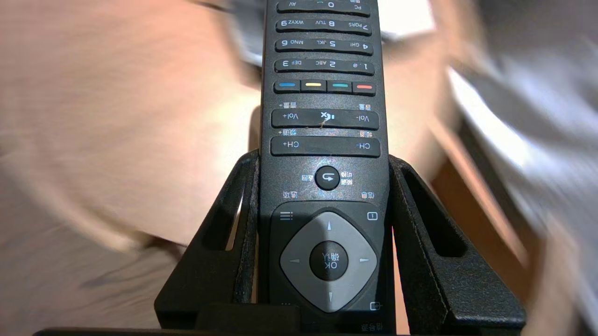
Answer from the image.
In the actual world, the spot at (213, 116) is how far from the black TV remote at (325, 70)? My estimate is 0.181 m.
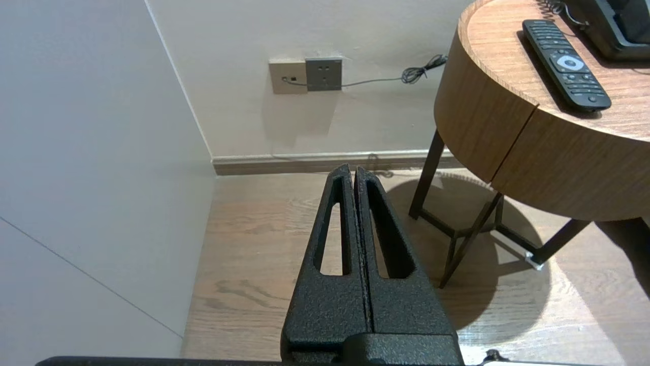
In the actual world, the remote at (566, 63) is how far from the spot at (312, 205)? My estimate is 0.773 m.
